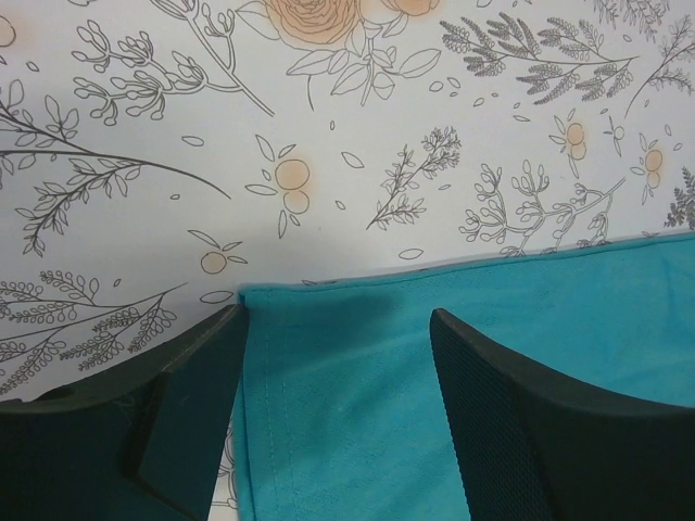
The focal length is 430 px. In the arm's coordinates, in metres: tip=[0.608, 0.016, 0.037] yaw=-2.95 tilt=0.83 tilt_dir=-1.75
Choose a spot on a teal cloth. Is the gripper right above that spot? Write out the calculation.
Teal cloth: at (343, 440)
Spot straight below the gripper: (319, 306)
Gap right in the picture ≈ 0.011 m
Gap up in the picture ≈ -0.058 m
Picture right, in the arm's axes = (cos(yaw), sin(yaw)) = (cos(-2.95), sin(-2.95)) = (-0.982, -0.190)
Picture up, in the arm's axes = (-sin(yaw), cos(yaw)) = (0.190, -0.982)
Move = gap right · picture right + gap up · picture up = 0.011 · (-0.982, -0.190) + (-0.058) · (0.190, -0.982) = (-0.022, 0.055) m
Goal = tip + move = (0.608, 0.016) + (-0.022, 0.055) = (0.586, 0.071) m
Distance to move = √((-0.022)² + 0.055²) = 0.059 m
Lined up (within 0.02 m)? 0.059 ≥ 0.02, so no
